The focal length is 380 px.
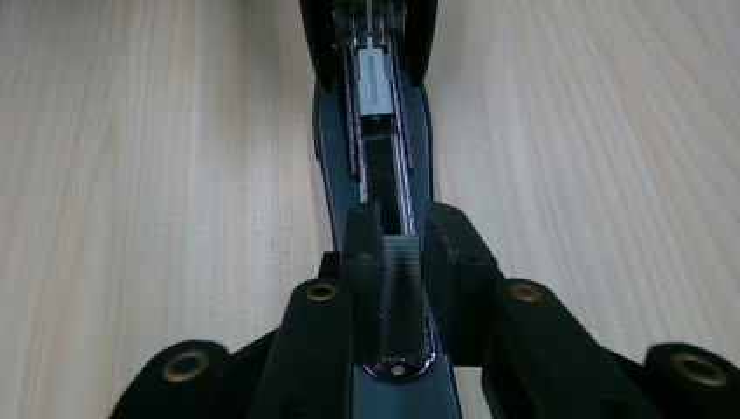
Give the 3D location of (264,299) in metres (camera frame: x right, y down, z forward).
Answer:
(-0.044, 0.038, 0.160)

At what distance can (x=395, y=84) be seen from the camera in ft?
0.463

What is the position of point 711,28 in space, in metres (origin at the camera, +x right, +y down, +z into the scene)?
(0.180, -0.095, 0.199)

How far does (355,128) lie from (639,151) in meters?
0.140

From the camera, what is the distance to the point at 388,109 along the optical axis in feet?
0.455

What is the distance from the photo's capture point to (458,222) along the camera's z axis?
0.295 feet

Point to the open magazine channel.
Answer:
(384, 164)

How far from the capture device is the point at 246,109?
0.613 feet

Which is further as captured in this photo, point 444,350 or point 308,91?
point 308,91

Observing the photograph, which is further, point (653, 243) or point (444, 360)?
point (653, 243)

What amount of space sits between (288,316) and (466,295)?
0.035 metres

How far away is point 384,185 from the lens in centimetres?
13.1

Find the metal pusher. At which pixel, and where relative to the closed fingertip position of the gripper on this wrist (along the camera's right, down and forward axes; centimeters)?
(376, 79), offset (-0.6, -5.5, 2.9)

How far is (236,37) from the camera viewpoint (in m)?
0.199

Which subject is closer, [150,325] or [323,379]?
[323,379]

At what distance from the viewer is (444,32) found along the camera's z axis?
20.0 centimetres

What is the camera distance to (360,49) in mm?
145

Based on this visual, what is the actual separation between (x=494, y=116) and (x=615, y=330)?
0.354ft

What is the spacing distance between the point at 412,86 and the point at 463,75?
5.1 cm
